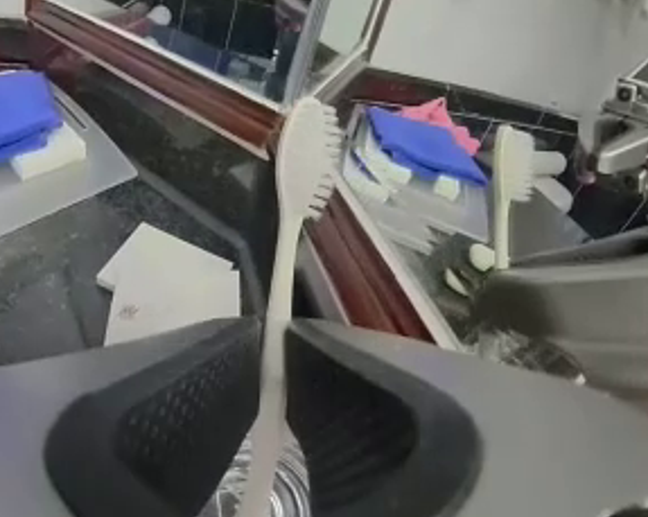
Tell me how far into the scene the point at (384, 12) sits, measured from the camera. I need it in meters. 0.457 meters
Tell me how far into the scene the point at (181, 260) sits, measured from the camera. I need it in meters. 0.249 meters
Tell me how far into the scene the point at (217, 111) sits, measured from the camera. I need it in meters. 0.229 meters
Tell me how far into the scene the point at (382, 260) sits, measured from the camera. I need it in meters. 0.146 meters
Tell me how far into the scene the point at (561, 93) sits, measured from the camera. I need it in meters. 0.873 meters
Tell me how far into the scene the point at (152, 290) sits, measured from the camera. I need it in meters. 0.218 meters
